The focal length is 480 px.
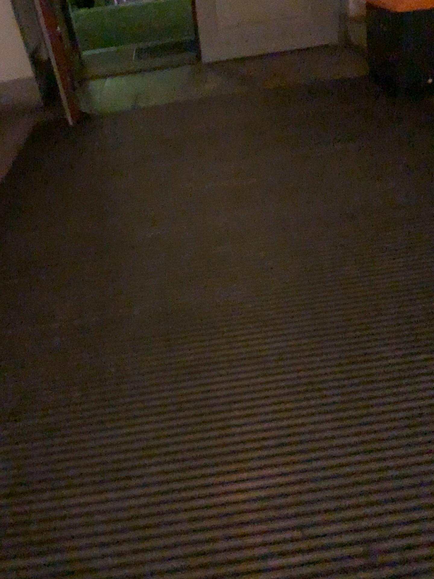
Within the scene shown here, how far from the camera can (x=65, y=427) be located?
1.68 meters

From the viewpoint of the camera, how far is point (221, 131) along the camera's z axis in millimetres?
3795

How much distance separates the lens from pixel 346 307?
199 cm

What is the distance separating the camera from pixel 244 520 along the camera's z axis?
135 centimetres

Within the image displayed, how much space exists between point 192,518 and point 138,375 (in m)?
0.60

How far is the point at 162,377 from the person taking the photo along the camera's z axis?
5.94 feet

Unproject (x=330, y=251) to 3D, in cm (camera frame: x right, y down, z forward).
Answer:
(55, -15, 233)

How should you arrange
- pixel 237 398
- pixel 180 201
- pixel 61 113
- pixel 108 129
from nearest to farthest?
1. pixel 237 398
2. pixel 180 201
3. pixel 108 129
4. pixel 61 113

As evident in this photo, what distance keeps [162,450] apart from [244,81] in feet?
13.5

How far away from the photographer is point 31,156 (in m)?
3.88

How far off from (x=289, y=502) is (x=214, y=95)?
3.99m

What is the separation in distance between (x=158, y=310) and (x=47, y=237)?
3.36ft

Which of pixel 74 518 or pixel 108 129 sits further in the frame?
pixel 108 129

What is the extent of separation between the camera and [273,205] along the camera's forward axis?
9.00 feet

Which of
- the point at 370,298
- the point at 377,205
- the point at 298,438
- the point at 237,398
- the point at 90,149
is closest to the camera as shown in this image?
the point at 298,438

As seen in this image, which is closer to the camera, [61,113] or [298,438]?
[298,438]

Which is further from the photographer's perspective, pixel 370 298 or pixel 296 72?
pixel 296 72

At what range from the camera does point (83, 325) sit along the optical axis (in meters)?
2.10

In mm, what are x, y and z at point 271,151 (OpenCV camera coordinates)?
(383, -913, 3361)

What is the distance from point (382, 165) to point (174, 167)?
136 centimetres

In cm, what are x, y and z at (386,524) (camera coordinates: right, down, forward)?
(46, 65, 130)

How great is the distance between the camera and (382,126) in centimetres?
349

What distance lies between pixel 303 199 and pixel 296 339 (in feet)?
3.74
